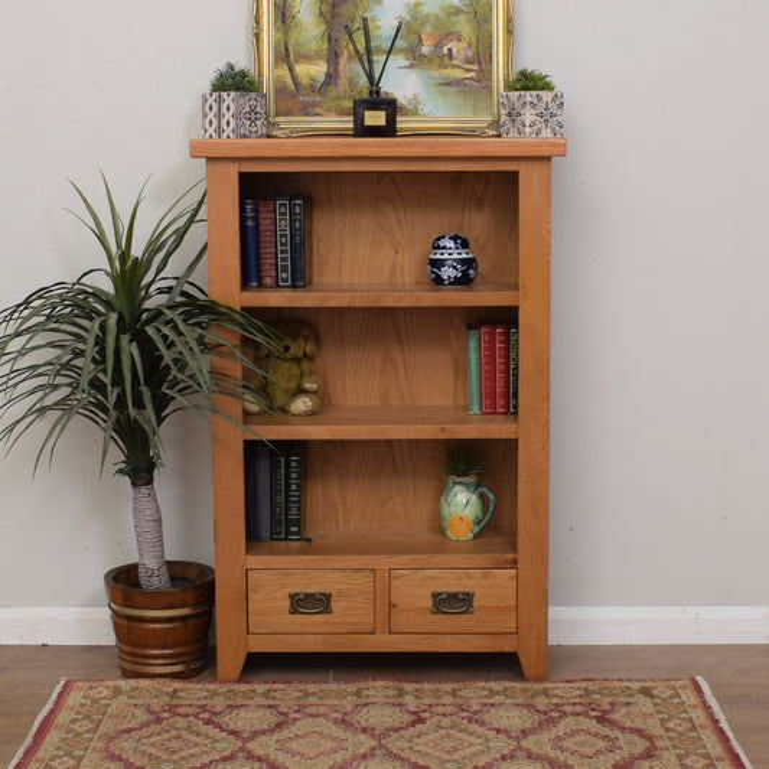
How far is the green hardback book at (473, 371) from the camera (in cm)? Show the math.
Opposite edges: (472, 328), (474, 414)
True size ≈ 21.9 cm
Apparent size = sqrt((474 - 472)^2 + (414 - 328)^2) = 86 px
Focal length ≈ 1170 px
Depth = focal length * true size / apparent size = 1170 * 21.9 / 86 = 297.9 cm
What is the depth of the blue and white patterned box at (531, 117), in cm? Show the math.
Opposite edges: (499, 114), (563, 114)
True size ≈ 15.5 cm
Apparent size = 563 - 499 = 64 px
Depth = focal length * true size / apparent size = 1170 * 15.5 / 64 = 283.4 cm
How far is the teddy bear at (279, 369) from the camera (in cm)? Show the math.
Opposite edges: (290, 321), (290, 415)
True size ≈ 23.9 cm
Apparent size = 415 - 321 = 94 px
Depth = focal length * true size / apparent size = 1170 * 23.9 / 94 = 297.5 cm
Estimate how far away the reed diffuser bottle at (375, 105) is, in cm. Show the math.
Opposite edges: (365, 15), (365, 136)
True size ≈ 29.1 cm
Apparent size = 136 - 15 = 121 px
Depth = focal length * true size / apparent size = 1170 * 29.1 / 121 = 281.4 cm
